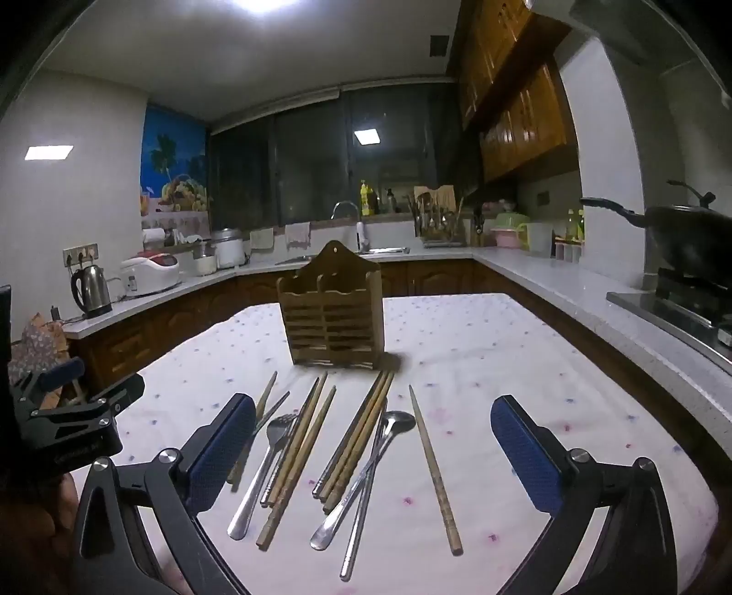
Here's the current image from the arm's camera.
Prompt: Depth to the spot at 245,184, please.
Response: 2.17 m

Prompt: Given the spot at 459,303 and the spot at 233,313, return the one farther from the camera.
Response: the spot at 233,313

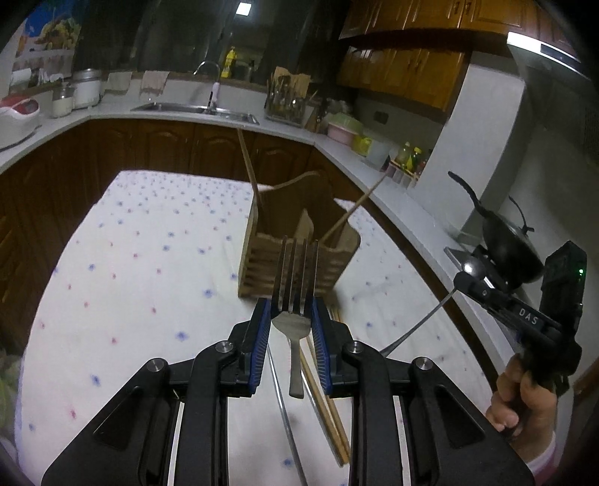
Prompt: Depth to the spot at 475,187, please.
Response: 0.66 m

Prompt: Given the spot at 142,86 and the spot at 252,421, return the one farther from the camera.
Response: the spot at 142,86

